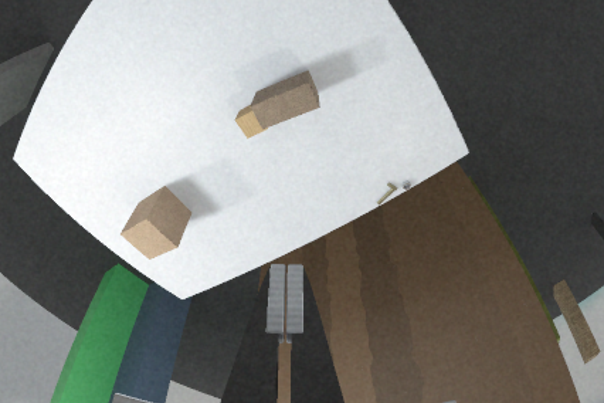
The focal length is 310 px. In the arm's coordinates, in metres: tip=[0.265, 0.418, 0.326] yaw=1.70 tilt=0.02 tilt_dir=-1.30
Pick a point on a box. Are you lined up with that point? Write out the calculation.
Box: pixel (285, 100)
Where the gripper would land: (299, 64)
Gap right in the picture ≈ -0.015 m
Gap up in the picture ≈ -0.029 m
Picture right, in the arm's axes = (cos(yaw), sin(yaw)) = (cos(1.70), sin(1.70)) = (-0.129, 0.992)
Picture up, in the arm's axes = (-sin(yaw), cos(yaw)) = (-0.992, -0.129)
Move = gap right × picture right + gap up × picture up = -0.015 × (-0.129, 0.992) + (-0.029) × (-0.992, -0.129) = (0.031, -0.011) m
Goal = tip + move = (0.265, 0.418) + (0.031, -0.011) = (0.296, 0.407) m
Distance to move = √(0.031² + (-0.011)²) = 0.033 m
Lined up (within 0.02 m)? 0.033 ≥ 0.02, so no
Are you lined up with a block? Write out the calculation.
Block: pixel (248, 122)
Where the gripper would land: (299, 64)
Gap right in the picture ≈ -0.063 m
Gap up in the picture ≈ -0.068 m
Picture right, in the arm's axes = (cos(yaw), sin(yaw)) = (cos(1.70), sin(1.70)) = (-0.129, 0.992)
Picture up, in the arm's axes = (-sin(yaw), cos(yaw)) = (-0.992, -0.129)
Move = gap right × picture right + gap up × picture up = -0.063 × (-0.129, 0.992) + (-0.068) × (-0.992, -0.129) = (0.076, -0.054) m
Goal = tip + move = (0.265, 0.418) + (0.076, -0.054) = (0.341, 0.364) m
Distance to move = √(0.076² + (-0.054)²) = 0.093 m
Lined up (within 0.02 m)? 0.093 ≥ 0.02, so no
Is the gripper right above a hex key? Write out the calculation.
Hex key: pixel (392, 189)
Where the gripper would land: (299, 64)
Gap right in the picture ≈ 0.149 m
Gap up in the picture ≈ -0.191 m
Picture right, in the arm's axes = (cos(yaw), sin(yaw)) = (cos(1.70), sin(1.70)) = (-0.129, 0.992)
Picture up, in the arm's axes = (-sin(yaw), cos(yaw)) = (-0.992, -0.129)
Move = gap right × picture right + gap up × picture up = 0.149 × (-0.129, 0.992) + (-0.191) × (-0.992, -0.129) = (0.170, 0.172) m
Goal = tip + move = (0.265, 0.418) + (0.170, 0.172) = (0.435, 0.590) m
Distance to move = √(0.170² + 0.172²) = 0.242 m
Lined up (within 0.02 m)? 0.242 ≥ 0.02, so no
